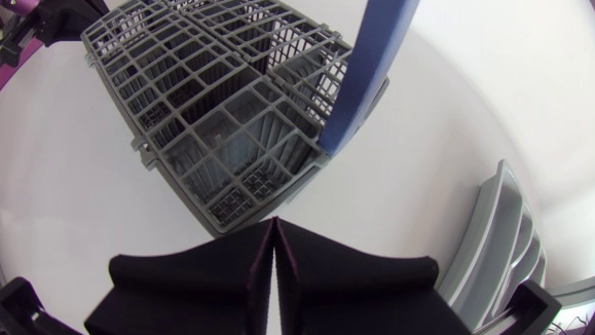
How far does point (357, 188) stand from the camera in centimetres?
24.7

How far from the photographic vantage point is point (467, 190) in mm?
290

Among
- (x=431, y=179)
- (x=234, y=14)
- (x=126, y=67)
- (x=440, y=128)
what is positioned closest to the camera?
(x=126, y=67)

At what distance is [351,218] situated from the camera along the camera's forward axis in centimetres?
23.3

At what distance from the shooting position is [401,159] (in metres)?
0.28

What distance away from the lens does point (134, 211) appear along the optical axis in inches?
7.24

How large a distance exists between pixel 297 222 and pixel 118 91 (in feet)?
0.60

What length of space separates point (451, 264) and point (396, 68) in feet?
1.02

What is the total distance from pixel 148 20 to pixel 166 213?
17.1 cm

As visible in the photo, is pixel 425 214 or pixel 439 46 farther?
pixel 439 46

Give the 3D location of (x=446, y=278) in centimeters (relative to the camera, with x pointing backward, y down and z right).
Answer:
(-21.9, 13.6, 18.5)

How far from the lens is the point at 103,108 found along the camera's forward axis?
0.686ft

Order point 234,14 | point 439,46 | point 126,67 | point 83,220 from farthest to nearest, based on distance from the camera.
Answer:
point 439,46 → point 83,220 → point 234,14 → point 126,67

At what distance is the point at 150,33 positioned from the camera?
0.12 meters

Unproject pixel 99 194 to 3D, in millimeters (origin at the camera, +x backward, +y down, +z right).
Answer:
(-177, 30, -205)

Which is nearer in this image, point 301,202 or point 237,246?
point 237,246

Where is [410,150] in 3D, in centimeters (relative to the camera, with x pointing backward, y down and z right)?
(-28.5, -2.2, 15.1)

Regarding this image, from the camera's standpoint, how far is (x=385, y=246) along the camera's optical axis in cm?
23.1

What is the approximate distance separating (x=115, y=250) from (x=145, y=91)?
0.547 ft

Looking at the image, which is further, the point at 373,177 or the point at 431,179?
the point at 431,179

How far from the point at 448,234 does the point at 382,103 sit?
20.2 centimetres

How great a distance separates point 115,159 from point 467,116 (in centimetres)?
55.7

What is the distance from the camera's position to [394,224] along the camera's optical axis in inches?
9.53
